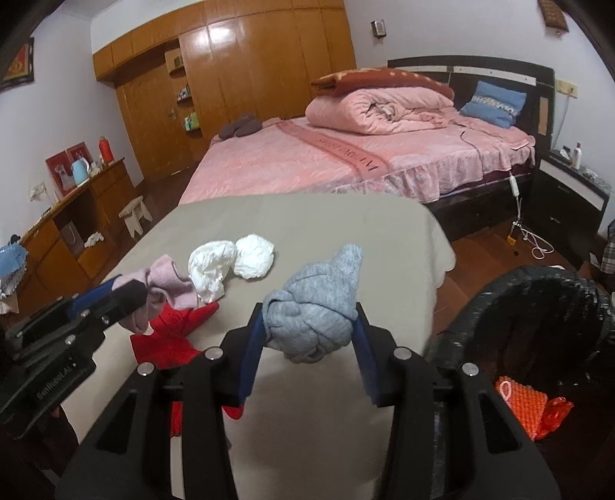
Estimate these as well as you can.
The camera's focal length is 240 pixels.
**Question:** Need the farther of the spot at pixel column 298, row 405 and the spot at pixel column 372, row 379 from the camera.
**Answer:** I'd go with the spot at pixel column 298, row 405.

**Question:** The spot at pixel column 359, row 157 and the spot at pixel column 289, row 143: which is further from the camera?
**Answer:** The spot at pixel column 289, row 143 is the more distant one.

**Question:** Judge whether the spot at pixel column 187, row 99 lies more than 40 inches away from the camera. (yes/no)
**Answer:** yes

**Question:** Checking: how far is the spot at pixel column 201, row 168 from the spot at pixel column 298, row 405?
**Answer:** Somewhere around 44.7 inches.

